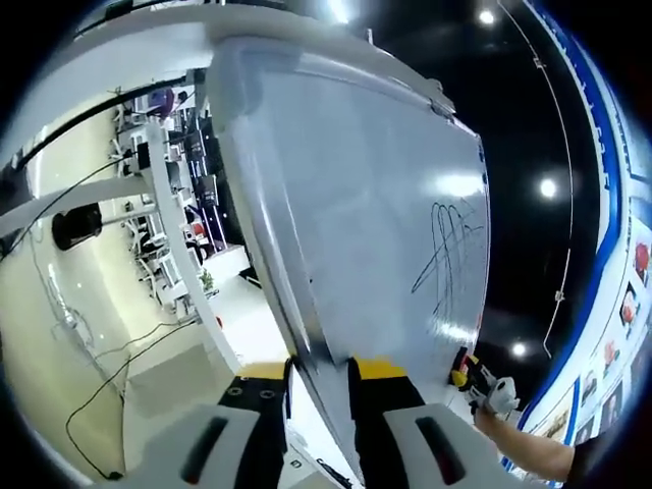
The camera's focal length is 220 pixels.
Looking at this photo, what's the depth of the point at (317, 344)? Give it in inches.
Roughly 4.0 inches from the viewpoint.
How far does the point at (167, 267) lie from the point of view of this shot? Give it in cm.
That's 196.8 centimetres.
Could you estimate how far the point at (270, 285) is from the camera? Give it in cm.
Looks like 8.5 centimetres.
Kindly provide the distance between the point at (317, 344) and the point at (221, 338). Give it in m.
Roughly 0.296 metres in a straight line.
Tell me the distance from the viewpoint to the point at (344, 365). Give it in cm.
I'd estimate 11.5 centimetres.
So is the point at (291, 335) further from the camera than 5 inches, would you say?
no
